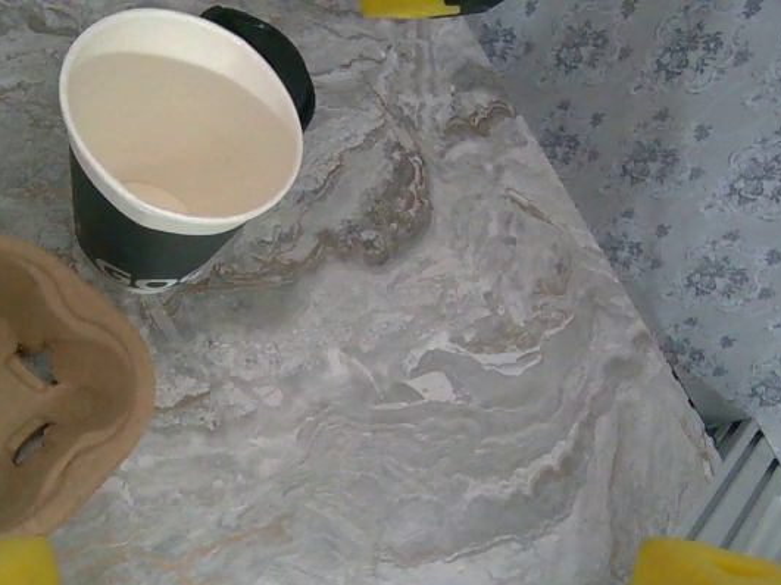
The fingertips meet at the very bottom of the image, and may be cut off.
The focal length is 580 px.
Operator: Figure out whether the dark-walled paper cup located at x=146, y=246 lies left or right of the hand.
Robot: left
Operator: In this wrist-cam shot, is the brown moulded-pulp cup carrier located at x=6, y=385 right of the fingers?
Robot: Nope
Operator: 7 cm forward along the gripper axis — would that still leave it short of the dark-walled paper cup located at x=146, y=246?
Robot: Yep
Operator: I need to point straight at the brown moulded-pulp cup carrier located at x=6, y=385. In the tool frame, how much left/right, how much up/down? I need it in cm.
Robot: 14.2 left, 4.5 down
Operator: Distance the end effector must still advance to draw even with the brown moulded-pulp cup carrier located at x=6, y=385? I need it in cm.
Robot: 14.2
